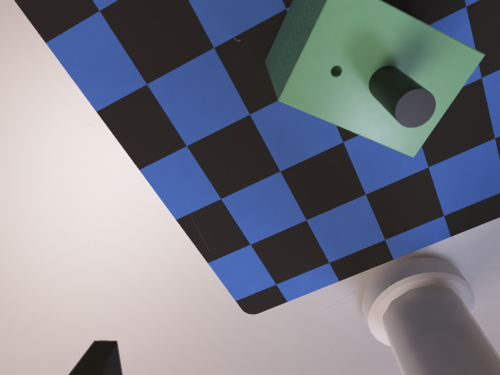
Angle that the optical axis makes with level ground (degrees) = 60
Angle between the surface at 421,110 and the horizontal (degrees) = 0
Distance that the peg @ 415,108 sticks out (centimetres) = 3
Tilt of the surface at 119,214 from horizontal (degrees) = 0
